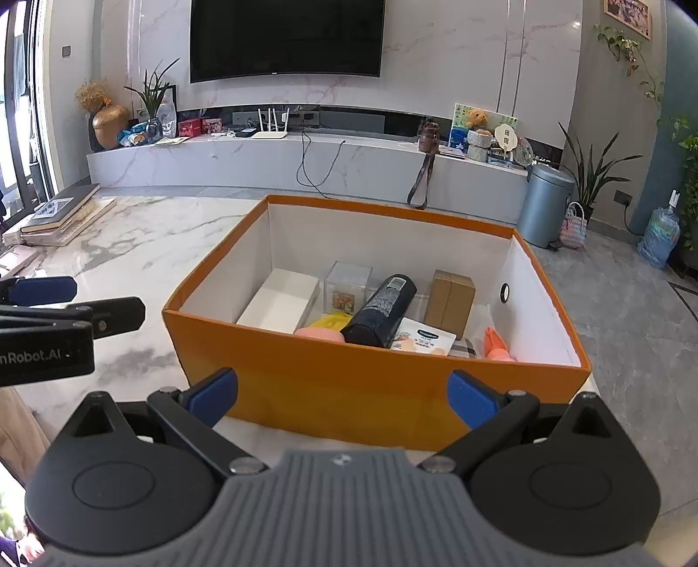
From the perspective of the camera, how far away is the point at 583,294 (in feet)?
3.689

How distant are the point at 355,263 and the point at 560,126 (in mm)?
1887

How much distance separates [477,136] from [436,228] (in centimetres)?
150.8

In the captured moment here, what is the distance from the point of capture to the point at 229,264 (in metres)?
0.286

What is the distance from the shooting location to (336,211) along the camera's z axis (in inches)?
13.46

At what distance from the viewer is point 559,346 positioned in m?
0.205

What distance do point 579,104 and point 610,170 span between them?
1.431 ft

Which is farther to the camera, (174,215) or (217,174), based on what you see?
(217,174)

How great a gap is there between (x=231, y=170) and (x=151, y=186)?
2.208ft

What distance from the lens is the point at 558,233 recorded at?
140.9 centimetres

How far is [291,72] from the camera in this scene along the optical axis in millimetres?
1492

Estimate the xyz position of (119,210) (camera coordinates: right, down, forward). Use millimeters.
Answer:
(-480, -177, 561)

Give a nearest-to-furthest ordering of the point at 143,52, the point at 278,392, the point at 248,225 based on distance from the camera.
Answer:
the point at 278,392 < the point at 248,225 < the point at 143,52

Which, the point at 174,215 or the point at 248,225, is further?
the point at 174,215

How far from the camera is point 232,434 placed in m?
0.222

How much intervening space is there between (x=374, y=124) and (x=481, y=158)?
64.2 cm

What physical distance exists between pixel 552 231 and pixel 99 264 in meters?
1.753

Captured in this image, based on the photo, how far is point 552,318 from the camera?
0.722ft

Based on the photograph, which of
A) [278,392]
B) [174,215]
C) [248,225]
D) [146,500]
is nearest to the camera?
[146,500]

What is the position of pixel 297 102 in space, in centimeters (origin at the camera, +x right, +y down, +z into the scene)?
(-27.8, -112.4, 167.5)

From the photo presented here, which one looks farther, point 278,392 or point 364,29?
point 364,29

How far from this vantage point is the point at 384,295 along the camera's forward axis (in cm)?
32.3

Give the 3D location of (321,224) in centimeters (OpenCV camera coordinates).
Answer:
(-2.6, -7.6, 35.3)
